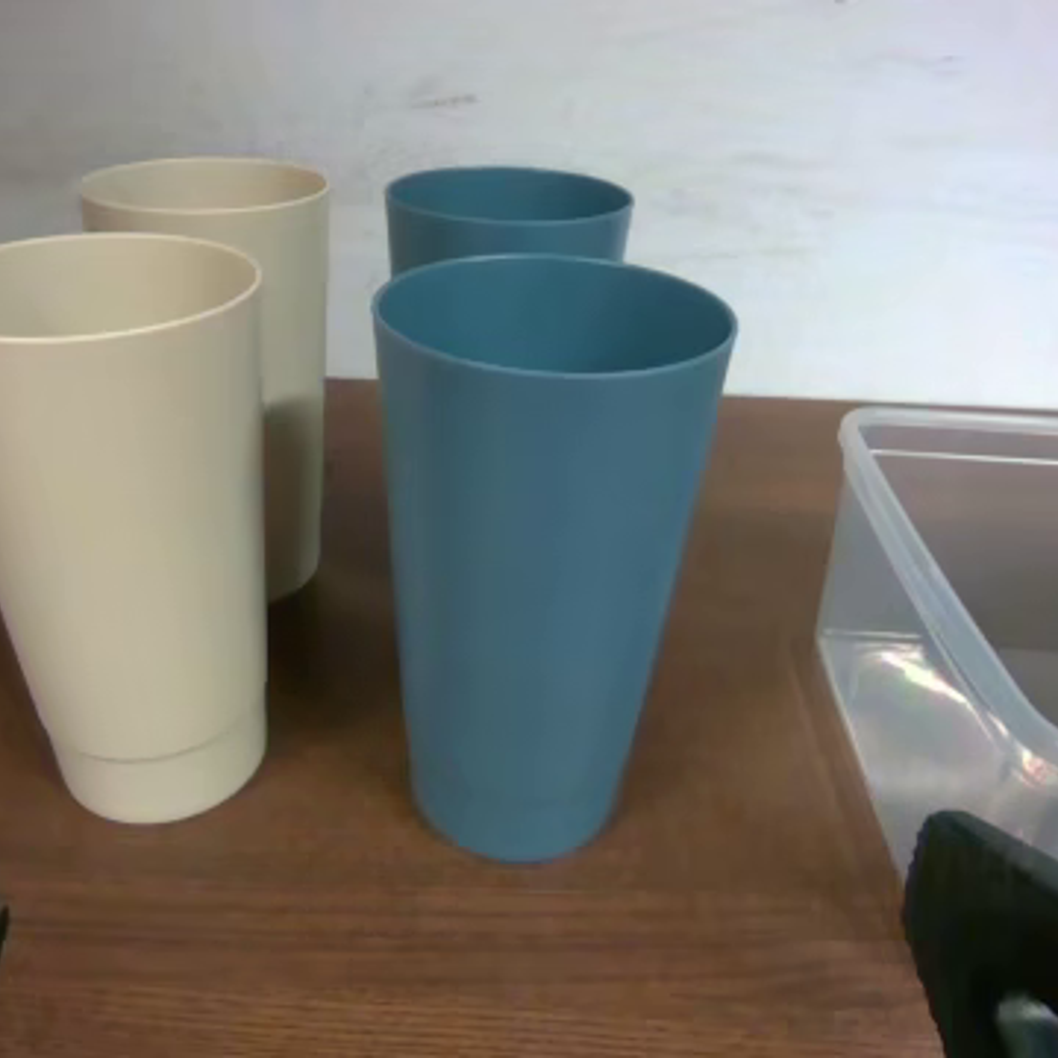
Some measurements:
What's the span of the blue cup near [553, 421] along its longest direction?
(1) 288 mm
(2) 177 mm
2
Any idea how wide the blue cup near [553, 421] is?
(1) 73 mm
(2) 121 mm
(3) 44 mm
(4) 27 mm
1
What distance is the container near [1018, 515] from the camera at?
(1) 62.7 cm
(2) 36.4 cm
2
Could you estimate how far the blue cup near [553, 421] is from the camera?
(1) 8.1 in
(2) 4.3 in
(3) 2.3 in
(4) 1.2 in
1
